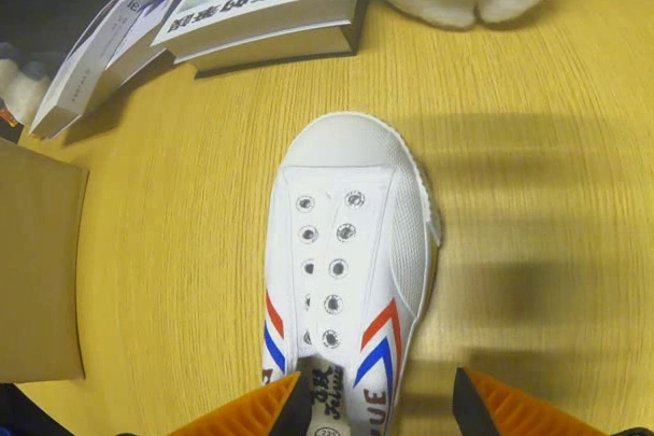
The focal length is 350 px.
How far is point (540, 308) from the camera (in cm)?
18.5
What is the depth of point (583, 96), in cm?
19.4
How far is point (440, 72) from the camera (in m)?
0.219
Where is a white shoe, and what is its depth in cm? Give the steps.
Position in the image: (352, 244)
Endpoints: (266, 306), (416, 323)
Size in pixels = sqrt((416 - 266)^2 + (323 - 306)^2) = 151 px
Physical size ≈ 7.1 cm
Distance = focal length * physical size / size in pixels = 350 * 7.1 / 151 = 16.5 cm
